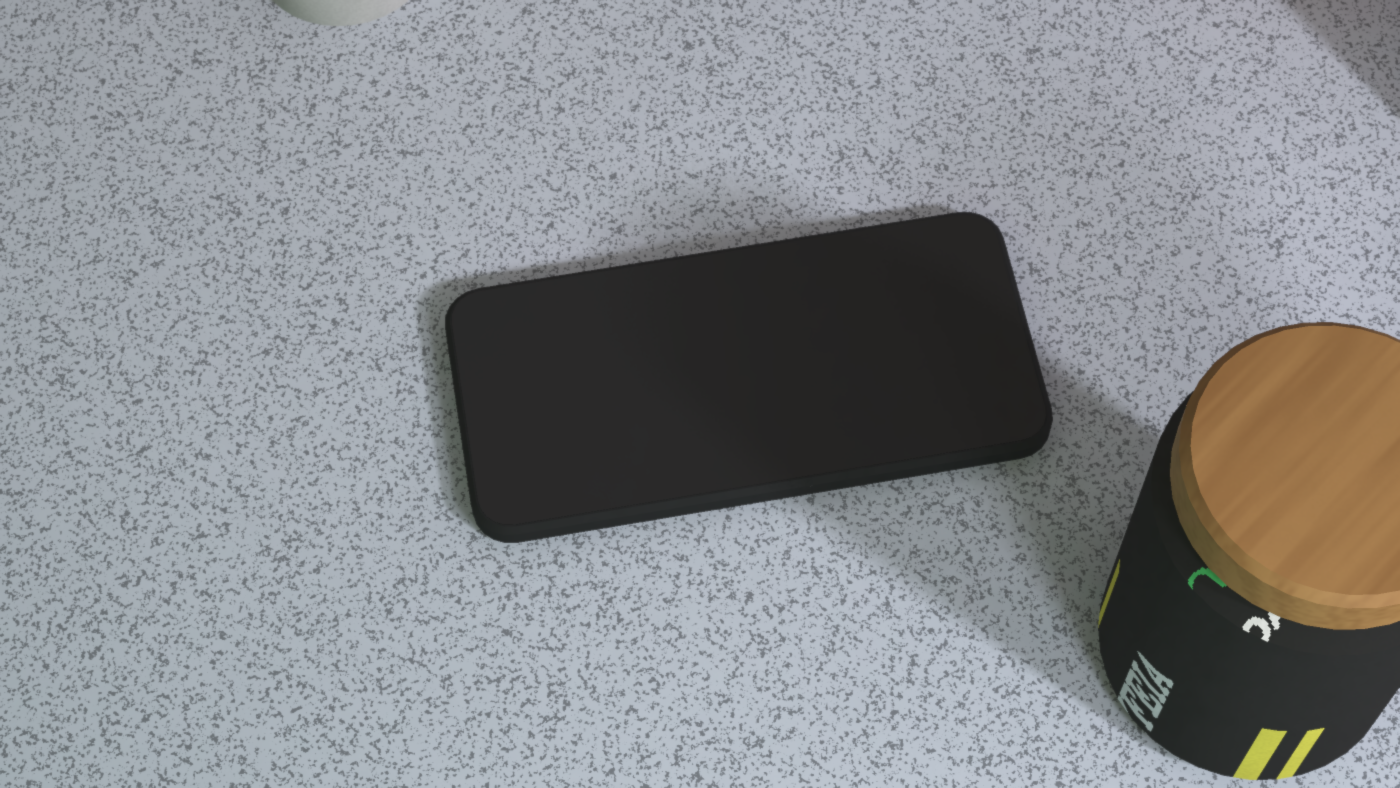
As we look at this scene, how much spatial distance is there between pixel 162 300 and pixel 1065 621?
0.248 m

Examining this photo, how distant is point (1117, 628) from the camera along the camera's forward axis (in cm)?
53.3

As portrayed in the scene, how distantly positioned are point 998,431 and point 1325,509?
128 mm

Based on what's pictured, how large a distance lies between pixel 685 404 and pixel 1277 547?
17.4 centimetres

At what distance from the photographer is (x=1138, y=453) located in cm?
58.6

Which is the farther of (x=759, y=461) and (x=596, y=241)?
(x=596, y=241)

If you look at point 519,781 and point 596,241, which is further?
point 596,241

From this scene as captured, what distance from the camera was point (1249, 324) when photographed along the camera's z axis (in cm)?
60.3

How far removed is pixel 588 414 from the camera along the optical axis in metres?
0.583

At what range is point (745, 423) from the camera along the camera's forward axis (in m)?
0.582

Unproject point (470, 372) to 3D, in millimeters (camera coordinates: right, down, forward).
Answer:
(-58, -5, 589)

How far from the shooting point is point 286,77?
643 mm

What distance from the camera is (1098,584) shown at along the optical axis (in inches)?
22.41

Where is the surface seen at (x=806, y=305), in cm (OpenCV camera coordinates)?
(2.7, -2.3, 59.7)

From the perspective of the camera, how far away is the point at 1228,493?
1.524ft

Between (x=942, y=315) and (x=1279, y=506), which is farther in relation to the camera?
(x=942, y=315)

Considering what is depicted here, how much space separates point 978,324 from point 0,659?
0.842ft
